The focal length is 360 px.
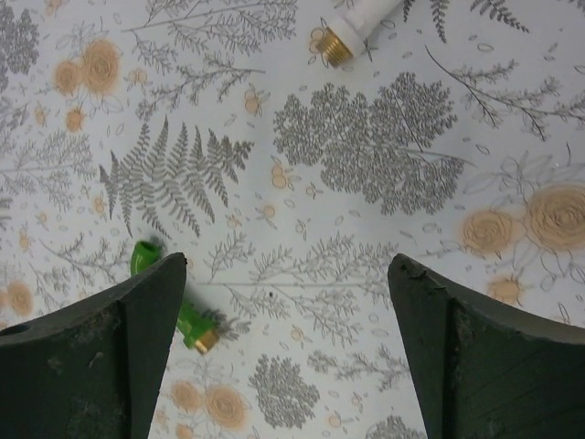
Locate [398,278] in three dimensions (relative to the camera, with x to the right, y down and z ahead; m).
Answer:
(0.041, 0.022, 0.137)

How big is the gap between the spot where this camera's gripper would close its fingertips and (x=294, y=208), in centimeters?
11.6

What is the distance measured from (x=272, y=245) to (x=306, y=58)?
0.14 metres

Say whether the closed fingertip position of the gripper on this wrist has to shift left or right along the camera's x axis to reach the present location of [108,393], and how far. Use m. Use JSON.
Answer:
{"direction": "left", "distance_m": 0.043}

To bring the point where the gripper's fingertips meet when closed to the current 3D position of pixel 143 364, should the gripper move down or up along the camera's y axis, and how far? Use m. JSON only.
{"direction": "down", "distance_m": 0.026}

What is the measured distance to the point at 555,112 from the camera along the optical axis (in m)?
0.20

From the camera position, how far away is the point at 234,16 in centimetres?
26.0

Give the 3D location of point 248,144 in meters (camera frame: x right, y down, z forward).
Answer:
(-0.032, -0.057, 0.269)

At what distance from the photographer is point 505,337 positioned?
0.232 ft

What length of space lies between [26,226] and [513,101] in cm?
44.0

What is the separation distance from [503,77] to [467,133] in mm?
36

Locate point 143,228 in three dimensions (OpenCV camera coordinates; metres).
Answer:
(-0.129, 0.006, 0.313)

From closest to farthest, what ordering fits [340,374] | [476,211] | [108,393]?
[108,393], [476,211], [340,374]

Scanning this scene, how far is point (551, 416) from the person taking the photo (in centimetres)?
6.2

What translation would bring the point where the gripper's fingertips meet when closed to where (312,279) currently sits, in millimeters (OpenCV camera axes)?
(18, 26, 115)

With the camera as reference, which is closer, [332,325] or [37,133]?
[332,325]

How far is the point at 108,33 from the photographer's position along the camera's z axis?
0.30 metres

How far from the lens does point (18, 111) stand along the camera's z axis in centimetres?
35.0

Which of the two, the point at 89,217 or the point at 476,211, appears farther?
the point at 89,217

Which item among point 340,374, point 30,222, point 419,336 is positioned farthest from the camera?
point 30,222

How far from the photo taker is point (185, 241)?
0.30m

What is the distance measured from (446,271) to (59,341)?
21.8cm

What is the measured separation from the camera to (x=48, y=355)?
66mm

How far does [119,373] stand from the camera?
93mm

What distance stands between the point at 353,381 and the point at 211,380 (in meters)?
0.12

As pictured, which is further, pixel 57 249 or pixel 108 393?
pixel 57 249

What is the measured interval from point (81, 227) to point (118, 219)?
0.05 metres
